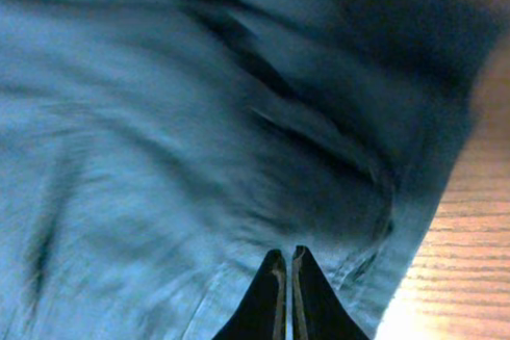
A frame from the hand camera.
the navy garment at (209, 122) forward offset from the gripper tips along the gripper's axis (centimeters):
6
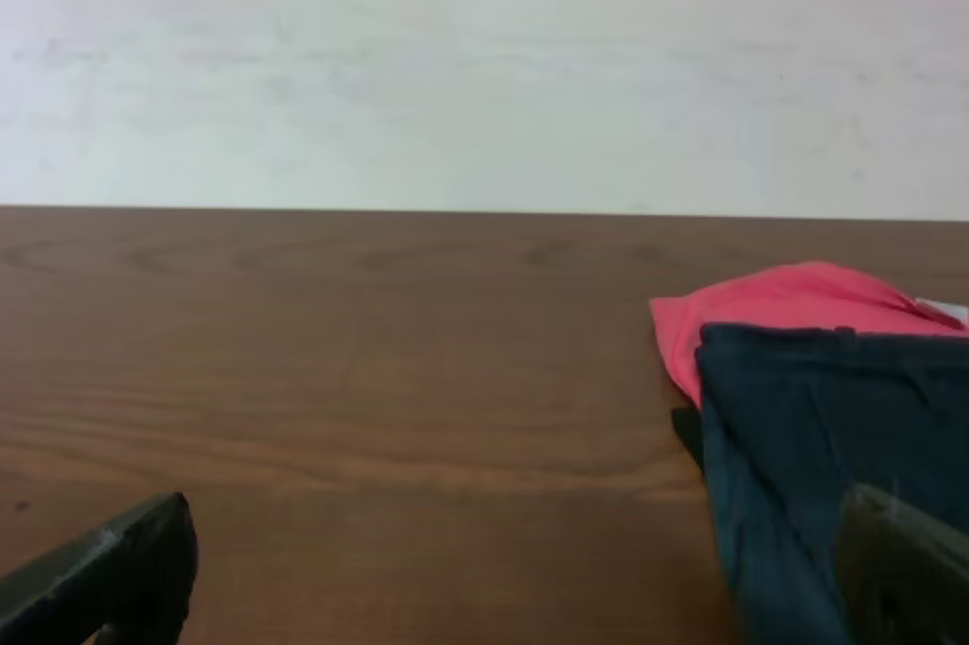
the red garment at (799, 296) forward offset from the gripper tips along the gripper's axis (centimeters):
35
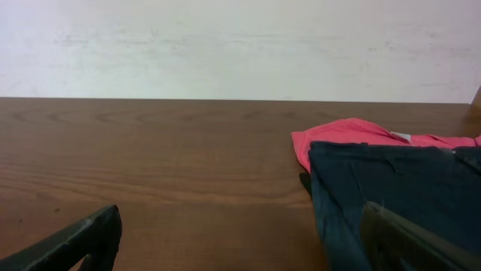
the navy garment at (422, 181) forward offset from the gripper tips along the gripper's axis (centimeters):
20
